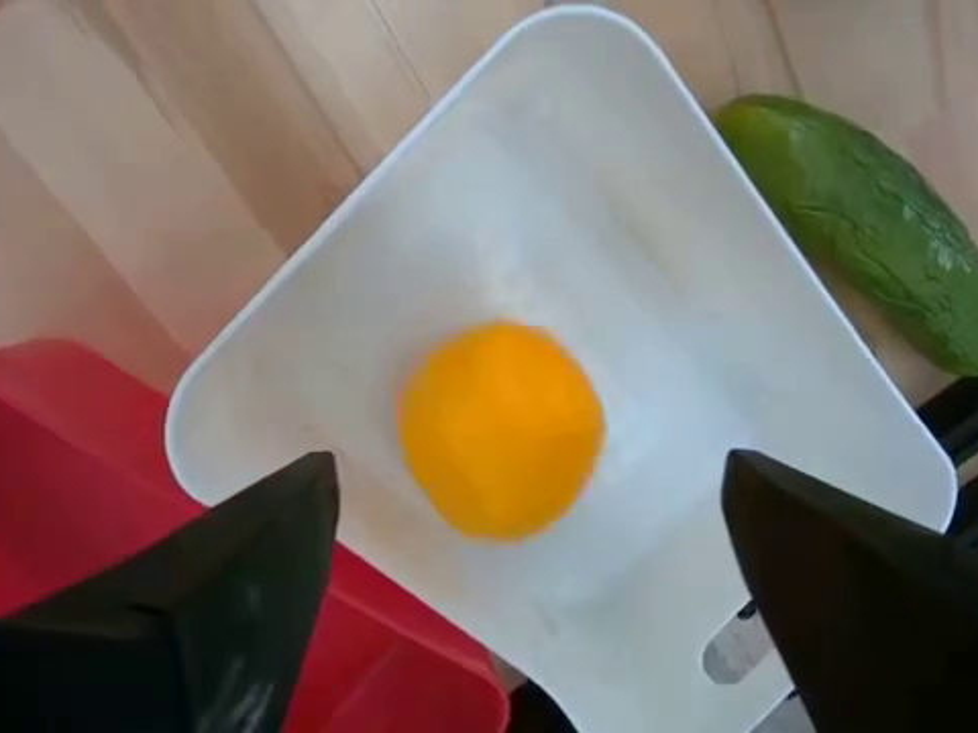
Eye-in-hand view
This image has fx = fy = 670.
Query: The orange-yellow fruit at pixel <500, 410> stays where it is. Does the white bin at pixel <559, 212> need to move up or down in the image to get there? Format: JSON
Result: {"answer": "down"}
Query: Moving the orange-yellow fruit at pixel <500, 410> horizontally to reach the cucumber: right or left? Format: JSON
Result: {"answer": "right"}
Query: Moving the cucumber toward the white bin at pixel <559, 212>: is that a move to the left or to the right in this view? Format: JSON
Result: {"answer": "left"}
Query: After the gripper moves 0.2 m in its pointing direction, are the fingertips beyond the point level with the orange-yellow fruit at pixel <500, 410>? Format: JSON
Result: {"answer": true}
